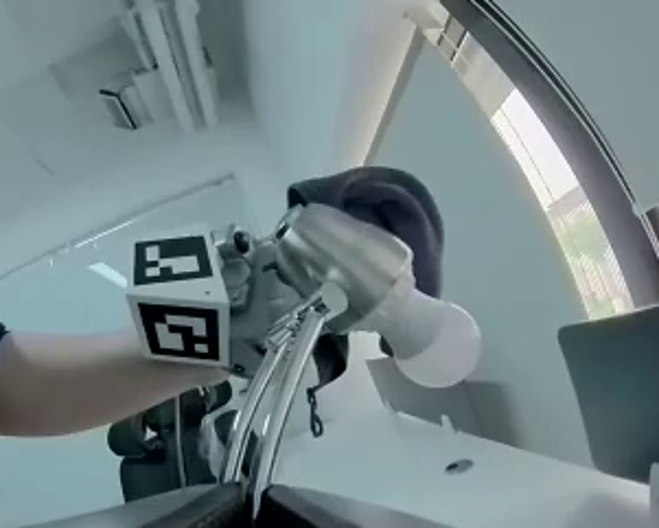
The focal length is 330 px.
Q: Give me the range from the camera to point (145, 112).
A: It's 2.19 m away.
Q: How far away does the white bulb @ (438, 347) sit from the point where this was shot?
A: 0.18 m or so.
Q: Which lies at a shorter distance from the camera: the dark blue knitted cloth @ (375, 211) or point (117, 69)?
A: That's the dark blue knitted cloth @ (375, 211).
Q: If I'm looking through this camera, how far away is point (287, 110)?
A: Depth: 1.65 m.
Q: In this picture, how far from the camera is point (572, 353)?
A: 0.45 m or so.
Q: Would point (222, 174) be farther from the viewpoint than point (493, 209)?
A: Yes.
